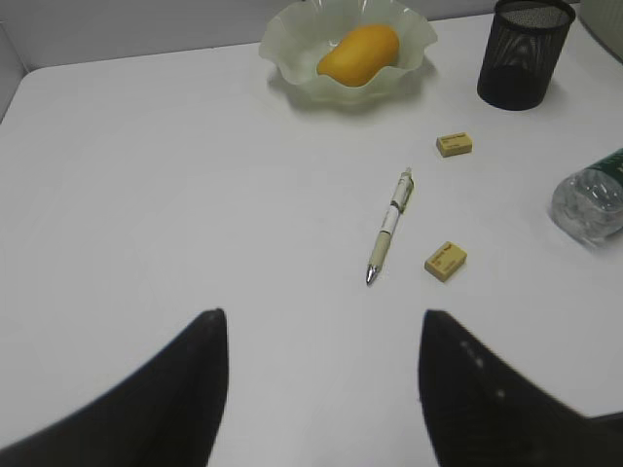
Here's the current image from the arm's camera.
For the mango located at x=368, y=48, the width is 2 inches.
